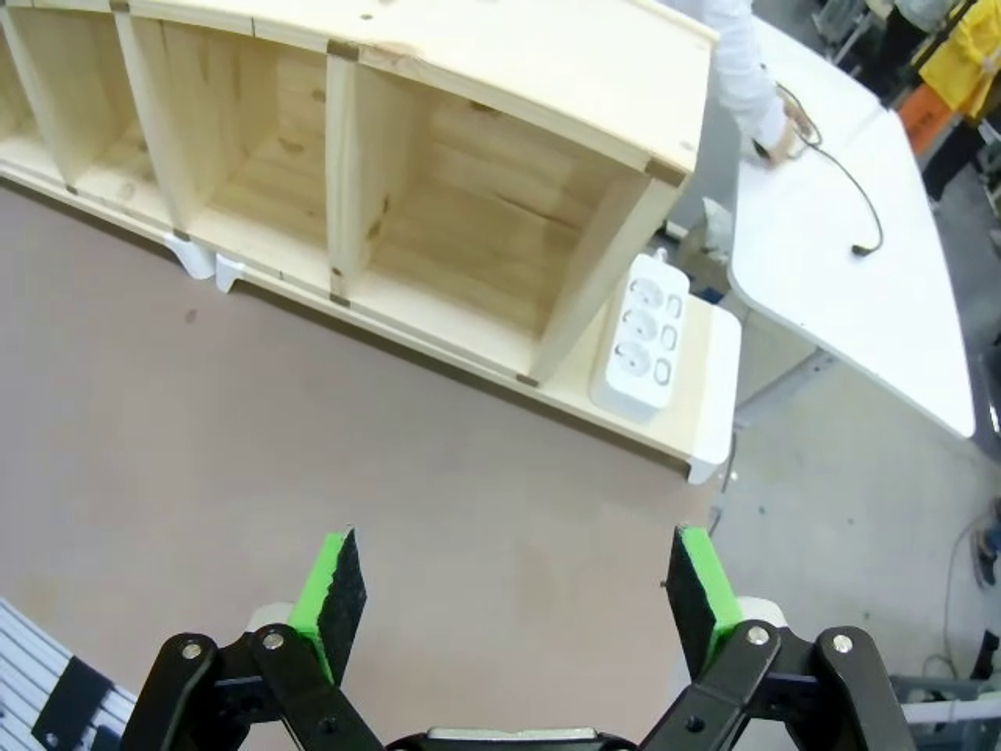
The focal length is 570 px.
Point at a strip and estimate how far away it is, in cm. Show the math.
Position in the image: (640, 337)
Endpoints: (607, 327), (681, 350)
Span in pixels = √((681 - 607)² + (350 - 327)²) = 77 px
Actual span ≈ 7.8 cm
Depth = focal length × actual span / span in pixels = 570 × 7.8 / 77 = 57.7 cm
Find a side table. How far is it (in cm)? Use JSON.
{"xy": [845, 337], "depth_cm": 77.0}
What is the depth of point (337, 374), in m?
0.541
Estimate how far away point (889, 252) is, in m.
0.924
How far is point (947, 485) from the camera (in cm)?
192.3
